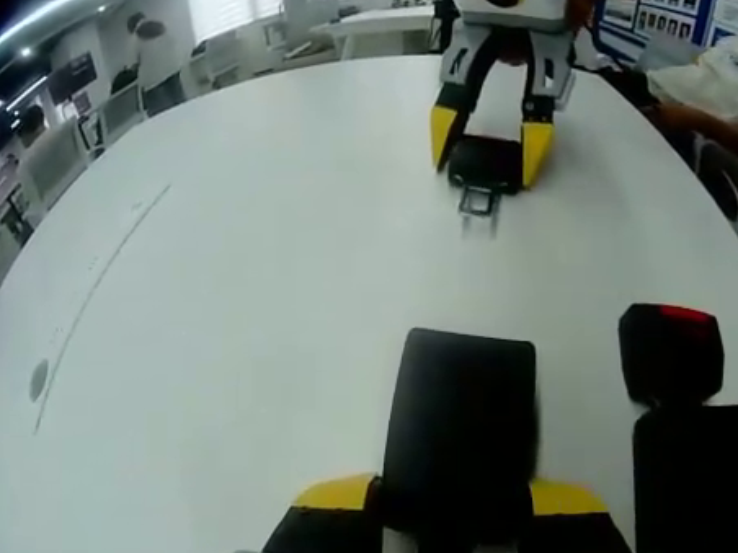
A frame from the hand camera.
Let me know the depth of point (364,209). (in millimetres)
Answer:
roughly 235 mm
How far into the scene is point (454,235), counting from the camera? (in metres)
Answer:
roughly 0.204 m
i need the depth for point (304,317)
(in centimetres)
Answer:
roughly 18.2 cm
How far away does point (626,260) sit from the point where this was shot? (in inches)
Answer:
roughly 6.7 in
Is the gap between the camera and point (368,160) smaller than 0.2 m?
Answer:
no
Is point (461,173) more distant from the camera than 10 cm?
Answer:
yes
